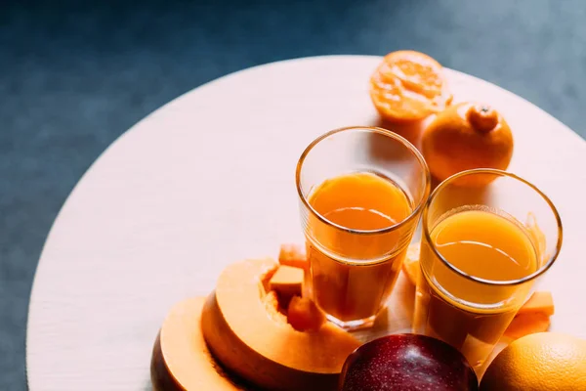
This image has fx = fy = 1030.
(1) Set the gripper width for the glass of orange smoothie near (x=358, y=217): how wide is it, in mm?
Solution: around 77 mm
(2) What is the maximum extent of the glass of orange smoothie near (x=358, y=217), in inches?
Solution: around 5.2 in
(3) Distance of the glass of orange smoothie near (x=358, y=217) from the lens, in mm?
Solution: around 668 mm
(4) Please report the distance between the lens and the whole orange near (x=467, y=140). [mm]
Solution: around 731 mm
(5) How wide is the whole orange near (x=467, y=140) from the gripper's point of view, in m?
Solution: around 0.065 m
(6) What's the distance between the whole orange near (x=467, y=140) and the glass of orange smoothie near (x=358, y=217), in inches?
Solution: around 4.6 in
